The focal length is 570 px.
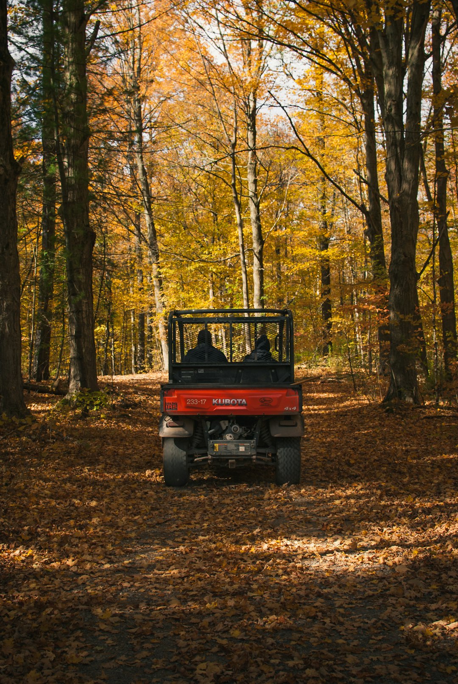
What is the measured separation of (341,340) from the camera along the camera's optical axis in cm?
2514

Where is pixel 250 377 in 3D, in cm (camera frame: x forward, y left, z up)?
(804, -30, -50)

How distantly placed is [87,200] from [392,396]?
305 inches

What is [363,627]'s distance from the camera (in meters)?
3.50

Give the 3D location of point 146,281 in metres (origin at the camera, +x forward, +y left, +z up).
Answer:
(29.78, 4.33, 3.16)

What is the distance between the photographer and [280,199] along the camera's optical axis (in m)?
23.3

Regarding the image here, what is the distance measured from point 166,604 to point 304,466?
4.86 m

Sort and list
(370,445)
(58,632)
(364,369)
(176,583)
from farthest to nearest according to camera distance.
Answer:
(364,369), (370,445), (176,583), (58,632)

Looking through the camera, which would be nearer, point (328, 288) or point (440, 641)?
point (440, 641)

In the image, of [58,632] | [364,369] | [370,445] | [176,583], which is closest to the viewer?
[58,632]

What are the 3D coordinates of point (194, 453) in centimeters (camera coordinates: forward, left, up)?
(736, 45, -145)

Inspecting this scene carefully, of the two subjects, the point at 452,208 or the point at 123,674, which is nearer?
the point at 123,674

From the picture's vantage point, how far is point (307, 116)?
20.1 metres

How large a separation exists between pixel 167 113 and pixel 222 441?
19.4 metres

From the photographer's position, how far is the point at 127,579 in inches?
172

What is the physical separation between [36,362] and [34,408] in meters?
4.71

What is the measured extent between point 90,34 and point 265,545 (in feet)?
39.6

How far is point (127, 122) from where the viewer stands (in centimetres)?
2453

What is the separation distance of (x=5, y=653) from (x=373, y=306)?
11.2 m

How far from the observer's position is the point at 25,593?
13.2ft

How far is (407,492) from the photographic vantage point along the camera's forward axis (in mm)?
6574

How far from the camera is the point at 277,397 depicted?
701 cm

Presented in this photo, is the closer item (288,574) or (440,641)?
(440,641)
